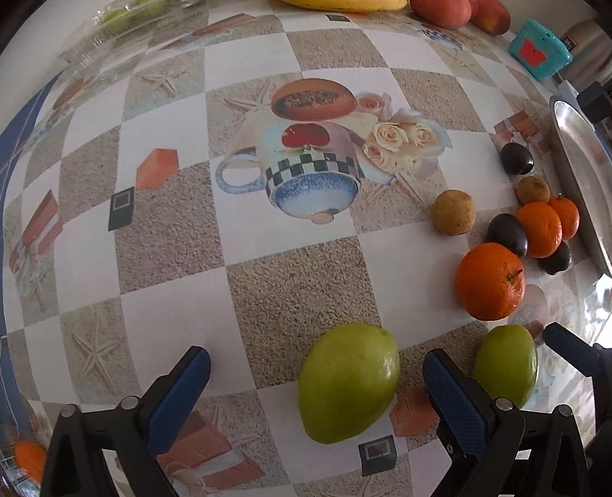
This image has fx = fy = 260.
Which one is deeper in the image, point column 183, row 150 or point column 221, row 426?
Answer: point column 183, row 150
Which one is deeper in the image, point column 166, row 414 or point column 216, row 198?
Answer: point column 216, row 198
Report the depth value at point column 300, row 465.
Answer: 9.7 cm
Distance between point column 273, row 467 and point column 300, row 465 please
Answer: 1.4 cm
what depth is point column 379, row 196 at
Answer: 13.2 cm
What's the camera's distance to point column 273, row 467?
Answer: 9.6 cm
